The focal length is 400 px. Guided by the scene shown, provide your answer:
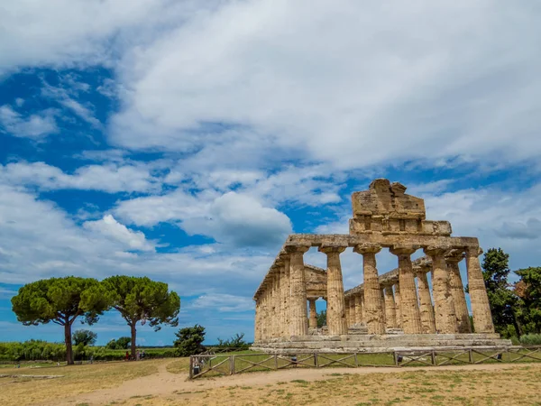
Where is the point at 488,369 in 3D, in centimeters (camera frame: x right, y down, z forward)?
(976, 746, 1808)

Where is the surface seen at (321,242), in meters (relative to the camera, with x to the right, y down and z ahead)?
(3.48, 2.68, 27.52)

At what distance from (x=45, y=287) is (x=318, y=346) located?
33.8m

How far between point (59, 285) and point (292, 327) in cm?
2895

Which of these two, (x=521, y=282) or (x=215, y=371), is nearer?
(x=215, y=371)

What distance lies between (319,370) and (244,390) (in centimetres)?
538

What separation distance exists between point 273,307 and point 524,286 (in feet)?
85.2

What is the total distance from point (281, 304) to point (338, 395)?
706 inches

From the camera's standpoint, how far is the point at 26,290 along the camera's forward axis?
42812mm

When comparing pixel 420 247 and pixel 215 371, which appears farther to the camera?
pixel 420 247

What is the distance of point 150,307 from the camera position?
5047 centimetres

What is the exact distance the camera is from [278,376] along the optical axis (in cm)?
1766

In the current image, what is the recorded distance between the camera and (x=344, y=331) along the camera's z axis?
2577 centimetres

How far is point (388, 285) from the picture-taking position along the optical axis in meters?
42.0

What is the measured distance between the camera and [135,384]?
1950 centimetres

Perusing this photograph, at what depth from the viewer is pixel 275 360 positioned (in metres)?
19.8

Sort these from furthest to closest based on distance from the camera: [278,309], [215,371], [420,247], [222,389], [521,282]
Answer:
[521,282]
[278,309]
[420,247]
[215,371]
[222,389]

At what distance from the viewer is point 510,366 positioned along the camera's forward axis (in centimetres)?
1884

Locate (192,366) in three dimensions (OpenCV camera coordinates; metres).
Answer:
(-3.64, 7.64, 18.81)

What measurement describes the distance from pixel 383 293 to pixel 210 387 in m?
33.0

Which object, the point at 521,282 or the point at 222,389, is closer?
the point at 222,389

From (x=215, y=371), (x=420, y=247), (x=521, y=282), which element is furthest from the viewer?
(x=521, y=282)

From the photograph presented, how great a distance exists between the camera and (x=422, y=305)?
113ft
